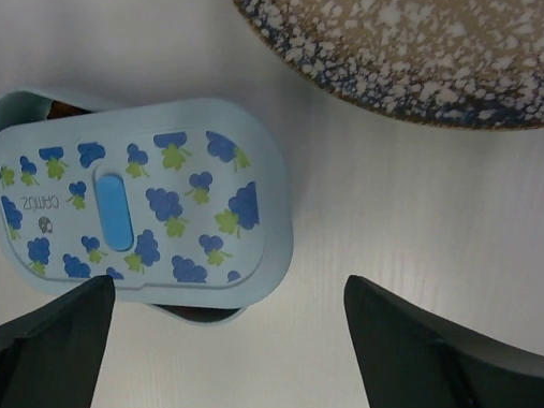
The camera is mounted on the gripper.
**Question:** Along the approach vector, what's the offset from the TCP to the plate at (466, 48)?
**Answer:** 9.3 cm.

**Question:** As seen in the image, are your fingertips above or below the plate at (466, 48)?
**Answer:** Below.

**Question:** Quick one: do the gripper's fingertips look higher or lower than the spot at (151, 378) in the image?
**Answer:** Higher.

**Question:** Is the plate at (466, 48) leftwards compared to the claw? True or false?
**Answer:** False.

